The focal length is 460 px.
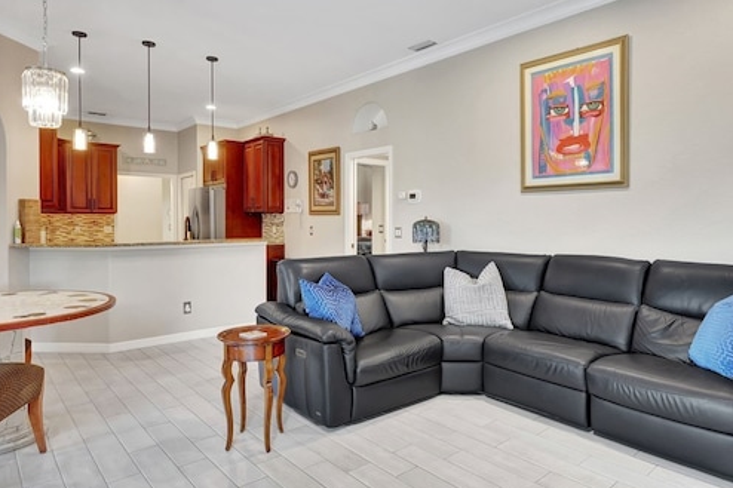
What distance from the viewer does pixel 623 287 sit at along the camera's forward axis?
3.05m

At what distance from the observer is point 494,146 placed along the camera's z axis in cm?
418

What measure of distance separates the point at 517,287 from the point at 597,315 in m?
0.72

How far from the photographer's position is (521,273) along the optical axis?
369 centimetres

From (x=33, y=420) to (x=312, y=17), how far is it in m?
3.42

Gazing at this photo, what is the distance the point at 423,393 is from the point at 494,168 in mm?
2139

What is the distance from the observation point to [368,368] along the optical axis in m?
2.96

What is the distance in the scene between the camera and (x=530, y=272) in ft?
11.9

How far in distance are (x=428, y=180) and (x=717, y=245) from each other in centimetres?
268

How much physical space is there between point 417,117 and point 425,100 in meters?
0.21

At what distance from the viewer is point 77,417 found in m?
3.23

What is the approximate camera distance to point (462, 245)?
4.53 meters

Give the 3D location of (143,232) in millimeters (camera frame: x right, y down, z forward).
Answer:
(-4657, -274, 10081)

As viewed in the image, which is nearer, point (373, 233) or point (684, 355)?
point (684, 355)

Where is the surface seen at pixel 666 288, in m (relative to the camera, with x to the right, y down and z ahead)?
(1.96, 0.29, 2.85)

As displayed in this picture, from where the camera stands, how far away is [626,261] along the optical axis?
312 cm

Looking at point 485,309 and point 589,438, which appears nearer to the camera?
point 589,438

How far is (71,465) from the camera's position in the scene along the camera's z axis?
262 cm

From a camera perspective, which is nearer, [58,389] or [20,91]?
[58,389]

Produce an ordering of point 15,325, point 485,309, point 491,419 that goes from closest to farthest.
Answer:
1. point 15,325
2. point 491,419
3. point 485,309

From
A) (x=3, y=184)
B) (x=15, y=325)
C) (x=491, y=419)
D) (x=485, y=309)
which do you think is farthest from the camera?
(x=3, y=184)

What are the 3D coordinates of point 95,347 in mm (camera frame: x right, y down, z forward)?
(-2617, 1001, 4765)

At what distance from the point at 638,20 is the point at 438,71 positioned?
1960 millimetres
